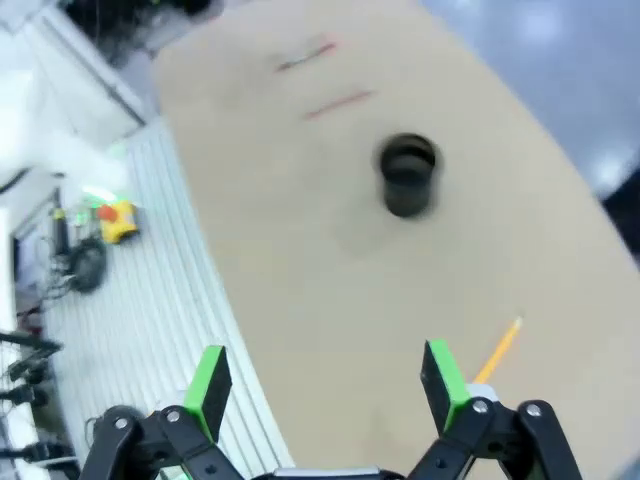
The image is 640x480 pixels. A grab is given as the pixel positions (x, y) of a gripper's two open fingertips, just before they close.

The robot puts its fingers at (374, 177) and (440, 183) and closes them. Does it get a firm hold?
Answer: Yes

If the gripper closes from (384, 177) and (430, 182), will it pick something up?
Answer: No

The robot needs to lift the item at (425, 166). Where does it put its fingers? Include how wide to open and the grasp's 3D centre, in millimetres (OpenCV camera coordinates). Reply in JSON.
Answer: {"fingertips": [[377, 185], [438, 188]], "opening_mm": 90, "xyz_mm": [128, -90, 513]}

